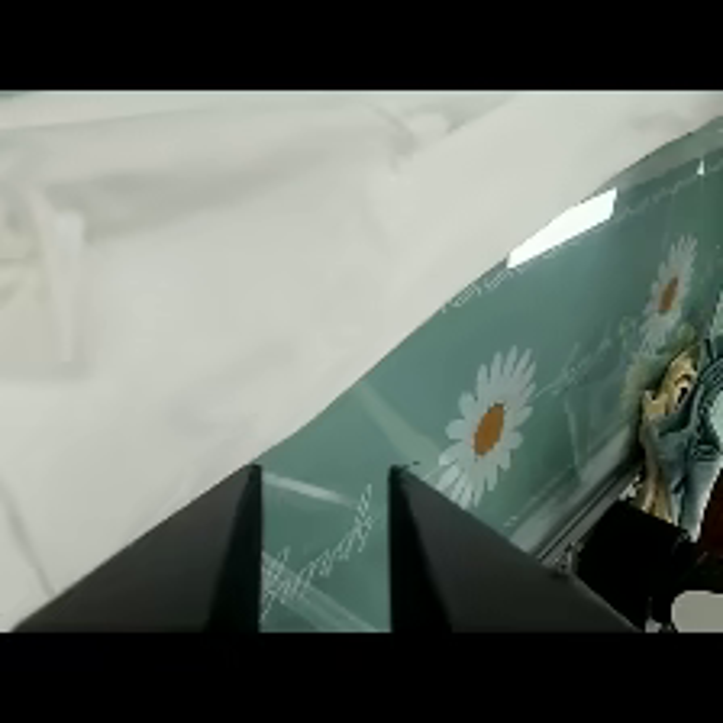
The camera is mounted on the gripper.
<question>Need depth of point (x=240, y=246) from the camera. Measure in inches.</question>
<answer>11.5in.</answer>
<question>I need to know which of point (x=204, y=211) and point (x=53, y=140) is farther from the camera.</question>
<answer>Point (x=204, y=211).</answer>
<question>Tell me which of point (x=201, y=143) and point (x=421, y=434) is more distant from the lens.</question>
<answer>Point (x=421, y=434).</answer>
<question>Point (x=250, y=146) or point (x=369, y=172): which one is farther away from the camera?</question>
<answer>Point (x=369, y=172).</answer>
